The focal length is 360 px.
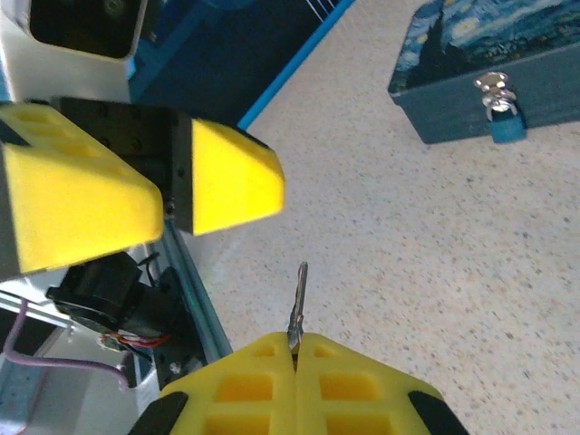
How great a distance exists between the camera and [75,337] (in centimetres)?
69.1

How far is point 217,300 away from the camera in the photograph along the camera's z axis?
0.454 m

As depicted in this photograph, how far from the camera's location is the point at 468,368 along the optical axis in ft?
0.770

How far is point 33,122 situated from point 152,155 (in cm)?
7.0

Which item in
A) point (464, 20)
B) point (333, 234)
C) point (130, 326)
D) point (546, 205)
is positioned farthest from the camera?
point (130, 326)

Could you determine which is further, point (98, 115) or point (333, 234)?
point (333, 234)

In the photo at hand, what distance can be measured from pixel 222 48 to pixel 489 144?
0.550 metres

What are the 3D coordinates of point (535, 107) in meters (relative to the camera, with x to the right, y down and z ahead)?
(0.191, -0.089, 0.275)

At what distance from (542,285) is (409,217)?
12.2cm

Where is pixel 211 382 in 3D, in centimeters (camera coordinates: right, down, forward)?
(-1.5, 3.1, 6.7)

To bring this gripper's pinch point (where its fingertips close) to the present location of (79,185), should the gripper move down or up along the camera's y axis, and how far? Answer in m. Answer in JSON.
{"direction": "up", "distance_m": 0.044}

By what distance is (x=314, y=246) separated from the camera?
39.1cm

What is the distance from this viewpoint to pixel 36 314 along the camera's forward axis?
0.664m

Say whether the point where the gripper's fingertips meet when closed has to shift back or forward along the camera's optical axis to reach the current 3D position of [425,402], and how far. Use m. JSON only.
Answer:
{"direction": "back", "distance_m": 0.033}

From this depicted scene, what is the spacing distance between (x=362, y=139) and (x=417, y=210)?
14.4cm

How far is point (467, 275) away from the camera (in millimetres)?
268

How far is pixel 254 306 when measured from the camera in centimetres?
40.4

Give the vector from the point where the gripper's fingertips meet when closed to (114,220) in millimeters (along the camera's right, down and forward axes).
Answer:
(-49, -35, 2)

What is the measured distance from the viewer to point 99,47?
148 millimetres

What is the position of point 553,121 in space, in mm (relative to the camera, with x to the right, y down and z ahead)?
(210, -80, 281)

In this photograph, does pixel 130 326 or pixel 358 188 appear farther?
pixel 130 326

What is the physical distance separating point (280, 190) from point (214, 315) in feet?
1.110

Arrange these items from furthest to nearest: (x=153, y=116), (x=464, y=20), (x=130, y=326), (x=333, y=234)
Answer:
(x=130, y=326)
(x=333, y=234)
(x=464, y=20)
(x=153, y=116)

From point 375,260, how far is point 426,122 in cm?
13.8

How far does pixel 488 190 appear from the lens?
11.49 inches

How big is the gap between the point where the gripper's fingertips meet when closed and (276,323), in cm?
28.5

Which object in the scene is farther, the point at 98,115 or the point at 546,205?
the point at 546,205
